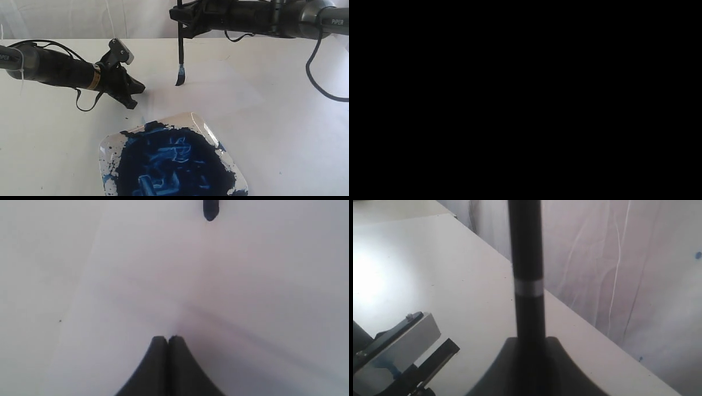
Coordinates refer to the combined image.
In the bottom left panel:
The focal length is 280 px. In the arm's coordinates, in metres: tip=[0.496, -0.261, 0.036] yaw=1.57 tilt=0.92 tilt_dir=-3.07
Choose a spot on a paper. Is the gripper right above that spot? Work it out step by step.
Paper: at (239, 300)
Where the gripper would land: (170, 366)
Offset right in the image ≈ 0.036 m
Offset up in the image ≈ 0.032 m
Image right, in the arm's axes = (cos(yaw), sin(yaw)) = (cos(1.57), sin(1.57)) = (0.001, 1.000)
Image up, in the arm's axes = (-sin(yaw), cos(yaw)) = (-1.000, 0.001)
Move = offset right × image right + offset up × image up = 0.036 × (0.001, 1.000) + 0.032 × (-1.000, 0.001) = (-0.032, 0.036) m
New position = tip + move = (0.496, -0.261) + (-0.032, 0.036) = (0.464, -0.225) m
Distance to move = √((-0.032)² + 0.036²) = 0.048 m
Lined up (within 0.02 m)? 0.048 ≥ 0.02, so no
